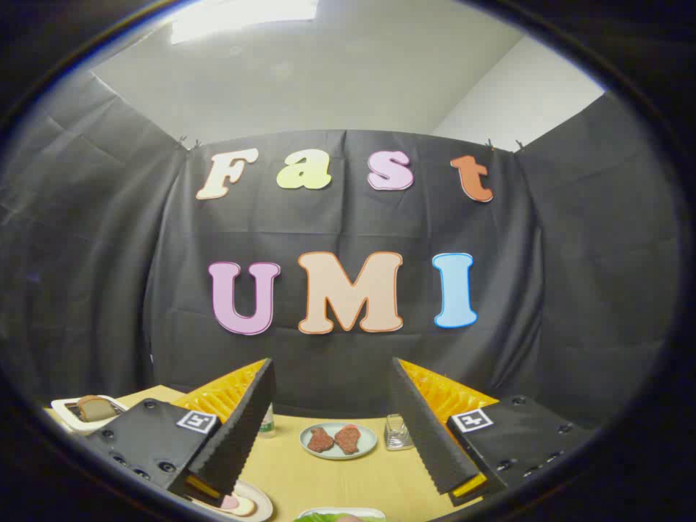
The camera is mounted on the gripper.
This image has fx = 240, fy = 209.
* **the surface at (435, 356) distance to camera:** 704 millimeters
* **measured depth of the surface at (199, 223):** 827 millimeters
* **the light plate located at (338, 440) camera distance:** 445 millimeters
